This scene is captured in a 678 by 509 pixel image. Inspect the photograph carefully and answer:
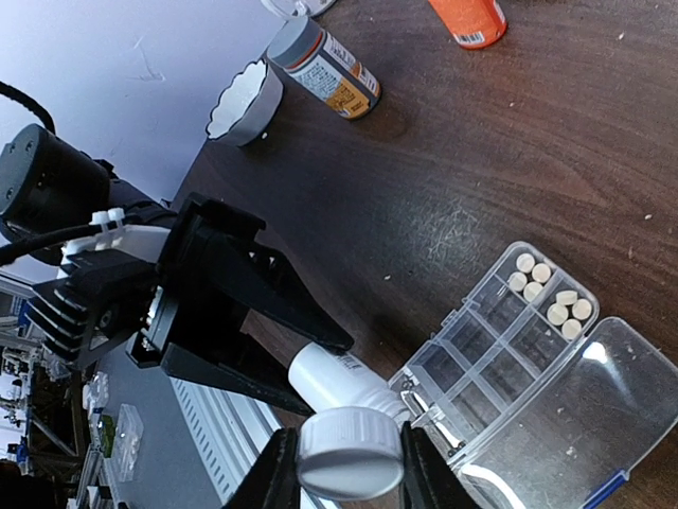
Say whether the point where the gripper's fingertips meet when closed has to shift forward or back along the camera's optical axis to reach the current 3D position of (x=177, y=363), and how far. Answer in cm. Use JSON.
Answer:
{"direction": "forward", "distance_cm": 6.6}

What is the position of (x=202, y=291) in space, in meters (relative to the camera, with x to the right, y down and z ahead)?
(-0.072, 0.020, 0.172)

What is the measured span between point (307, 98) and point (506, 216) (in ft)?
1.010

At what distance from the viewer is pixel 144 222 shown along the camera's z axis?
188 millimetres

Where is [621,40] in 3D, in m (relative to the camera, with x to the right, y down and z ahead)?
(0.209, -0.159, 0.182)

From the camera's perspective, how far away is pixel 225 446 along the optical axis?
31.3 centimetres

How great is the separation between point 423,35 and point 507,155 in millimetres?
190

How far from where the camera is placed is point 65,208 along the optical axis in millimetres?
154

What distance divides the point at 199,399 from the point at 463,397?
0.303 metres

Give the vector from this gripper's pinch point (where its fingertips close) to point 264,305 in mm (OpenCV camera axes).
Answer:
(-38, -30, 65)

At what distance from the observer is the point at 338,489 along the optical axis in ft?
0.263

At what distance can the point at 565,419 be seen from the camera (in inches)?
6.01

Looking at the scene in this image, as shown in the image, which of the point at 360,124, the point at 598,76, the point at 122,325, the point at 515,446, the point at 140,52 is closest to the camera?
the point at 122,325

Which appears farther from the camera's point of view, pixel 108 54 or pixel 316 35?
pixel 108 54

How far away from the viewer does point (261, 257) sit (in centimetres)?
18.4

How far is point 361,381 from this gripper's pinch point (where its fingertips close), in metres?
0.054

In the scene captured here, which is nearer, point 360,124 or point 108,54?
point 360,124

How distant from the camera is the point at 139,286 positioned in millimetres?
120

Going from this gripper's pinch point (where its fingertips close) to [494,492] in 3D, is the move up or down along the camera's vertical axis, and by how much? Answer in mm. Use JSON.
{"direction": "down", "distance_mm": 82}

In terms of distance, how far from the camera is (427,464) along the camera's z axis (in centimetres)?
7.0

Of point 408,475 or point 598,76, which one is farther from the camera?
point 598,76

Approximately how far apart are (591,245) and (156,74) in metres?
0.705

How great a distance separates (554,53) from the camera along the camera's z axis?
0.220 m

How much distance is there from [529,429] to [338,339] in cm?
11.9

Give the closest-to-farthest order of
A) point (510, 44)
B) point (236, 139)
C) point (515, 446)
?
point (515, 446), point (510, 44), point (236, 139)

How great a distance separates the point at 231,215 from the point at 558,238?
7.44 inches

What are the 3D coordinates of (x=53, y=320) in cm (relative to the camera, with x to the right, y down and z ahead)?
(-8.9, 2.1, 8.4)
